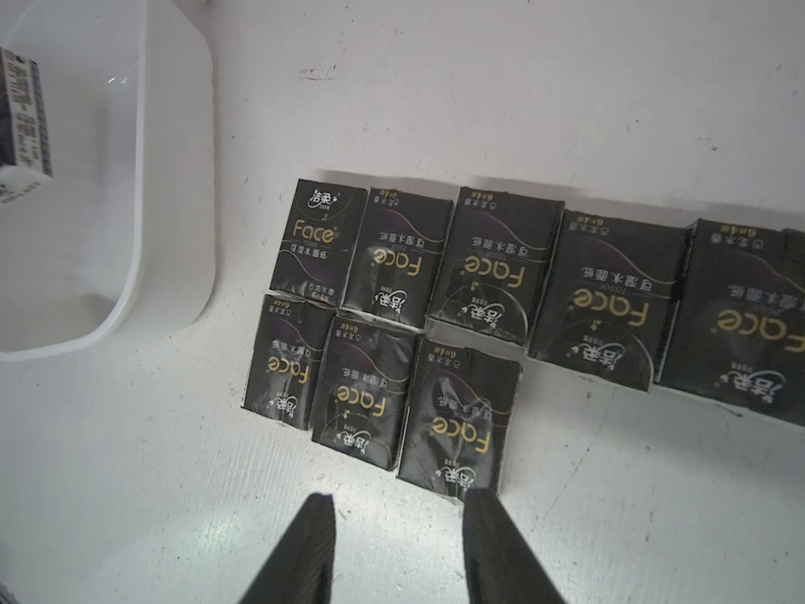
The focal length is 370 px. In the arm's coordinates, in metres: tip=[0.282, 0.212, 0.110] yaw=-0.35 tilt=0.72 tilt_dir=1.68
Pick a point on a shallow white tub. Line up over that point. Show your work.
Shallow white tub: pixel (171, 173)
Spot straight below the gripper: (440, 441)
Error right in the picture: about -0.145 m
Error up in the picture: about 0.130 m
Picture right, in the arm's axes = (cos(yaw), sin(yaw)) = (cos(-0.35), sin(-0.35)) = (0.939, -0.343)
Picture up, in the arm's axes = (-sin(yaw), cos(yaw)) = (0.343, 0.939)
Move = error right * picture right + error up * picture up = -0.145 * (0.939, -0.343) + 0.130 * (0.343, 0.939) = (-0.092, 0.172) m
New position = tip + move = (0.282, 0.212) + (-0.092, 0.172) = (0.190, 0.384) m
Distance to move = sqrt((-0.092)^2 + 0.172^2) = 0.195 m
Lined up before moving (within 0.02 m)? 0.195 >= 0.02, so no
